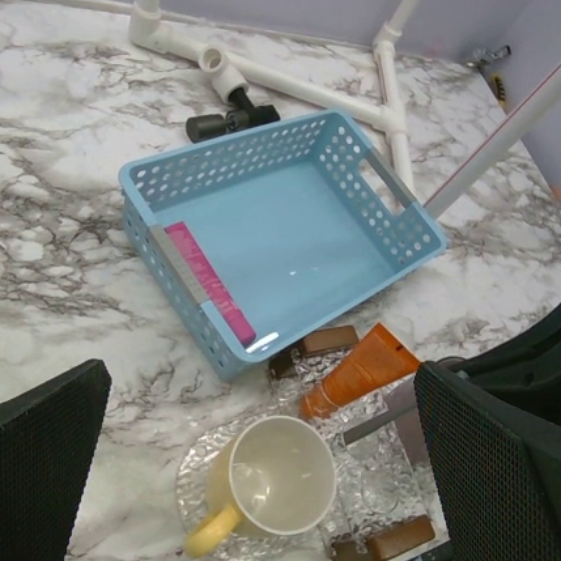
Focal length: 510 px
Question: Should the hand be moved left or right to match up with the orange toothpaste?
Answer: Right

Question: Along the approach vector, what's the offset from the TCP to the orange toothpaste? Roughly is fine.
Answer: Around 0.14 metres

